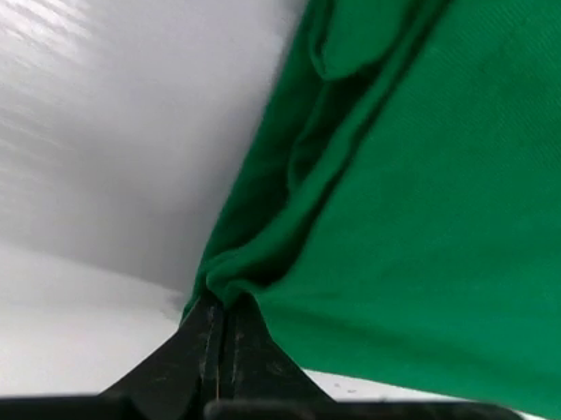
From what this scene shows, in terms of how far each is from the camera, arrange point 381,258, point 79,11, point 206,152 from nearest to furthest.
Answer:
point 79,11
point 206,152
point 381,258

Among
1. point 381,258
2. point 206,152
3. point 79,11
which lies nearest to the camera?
point 79,11

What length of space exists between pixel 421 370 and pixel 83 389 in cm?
11.4

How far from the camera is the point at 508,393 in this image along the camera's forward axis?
0.203m

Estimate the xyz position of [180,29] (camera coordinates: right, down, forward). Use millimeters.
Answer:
(-19, -35, 104)

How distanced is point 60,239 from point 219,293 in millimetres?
42

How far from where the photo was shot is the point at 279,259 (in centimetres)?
14.1

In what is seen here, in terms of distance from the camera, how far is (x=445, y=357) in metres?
0.183

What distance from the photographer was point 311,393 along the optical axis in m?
0.078

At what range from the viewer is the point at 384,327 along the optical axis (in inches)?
6.57

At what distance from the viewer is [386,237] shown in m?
0.141

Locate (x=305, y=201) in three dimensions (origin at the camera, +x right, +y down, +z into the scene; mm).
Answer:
(6, -2, 131)

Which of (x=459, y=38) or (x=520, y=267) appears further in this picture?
(x=520, y=267)

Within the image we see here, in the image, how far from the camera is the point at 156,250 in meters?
0.136

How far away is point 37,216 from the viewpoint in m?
0.124

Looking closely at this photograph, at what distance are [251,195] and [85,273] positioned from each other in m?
0.049

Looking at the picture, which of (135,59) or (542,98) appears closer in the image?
(135,59)

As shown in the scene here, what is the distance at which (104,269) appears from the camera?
0.452 feet

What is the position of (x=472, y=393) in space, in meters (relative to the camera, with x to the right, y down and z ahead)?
(0.072, 0.069, 0.198)

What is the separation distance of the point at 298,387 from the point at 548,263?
11.0cm

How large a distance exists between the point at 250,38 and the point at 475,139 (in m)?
0.060

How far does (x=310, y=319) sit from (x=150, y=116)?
79mm

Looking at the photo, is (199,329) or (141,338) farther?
(141,338)
